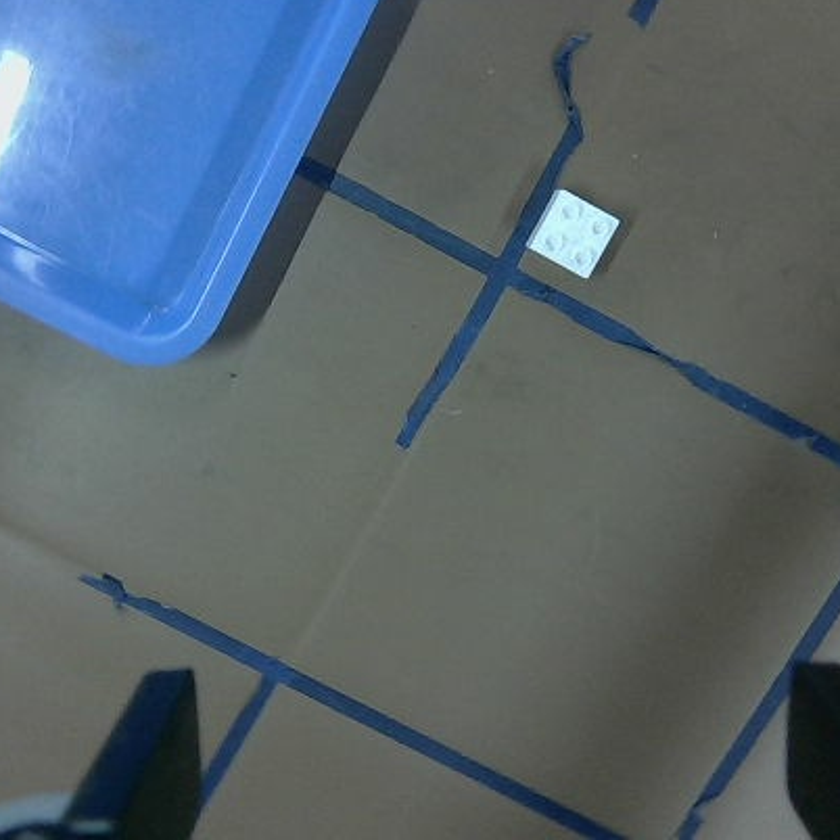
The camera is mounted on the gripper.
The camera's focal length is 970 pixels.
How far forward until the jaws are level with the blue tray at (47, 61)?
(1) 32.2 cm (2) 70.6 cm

1

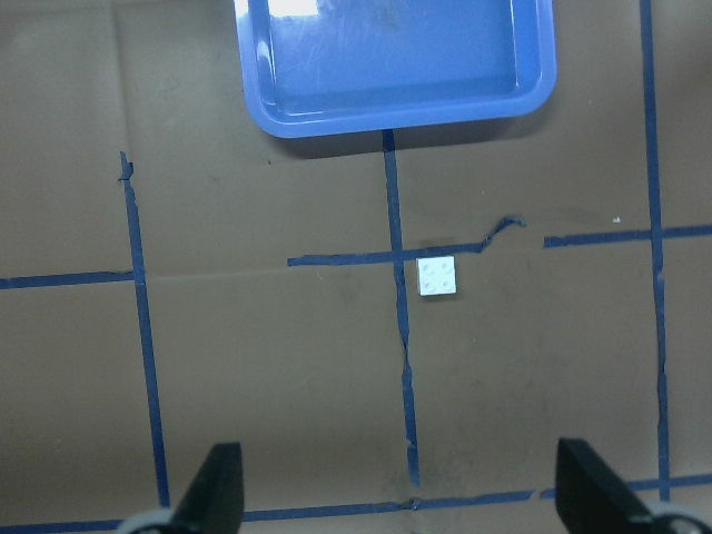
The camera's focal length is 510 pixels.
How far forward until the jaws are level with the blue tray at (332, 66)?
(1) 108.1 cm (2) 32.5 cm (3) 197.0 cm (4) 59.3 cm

2

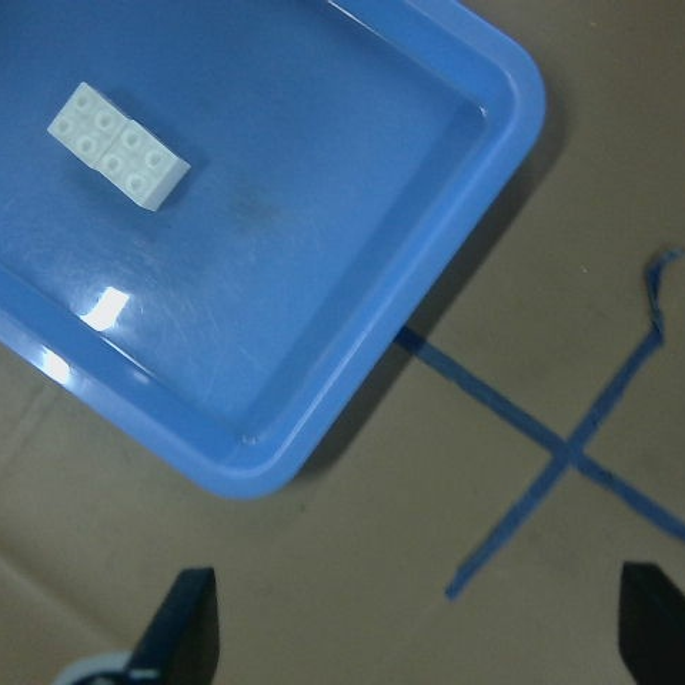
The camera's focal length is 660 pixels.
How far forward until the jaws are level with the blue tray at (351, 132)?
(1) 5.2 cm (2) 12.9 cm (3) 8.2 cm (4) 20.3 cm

4

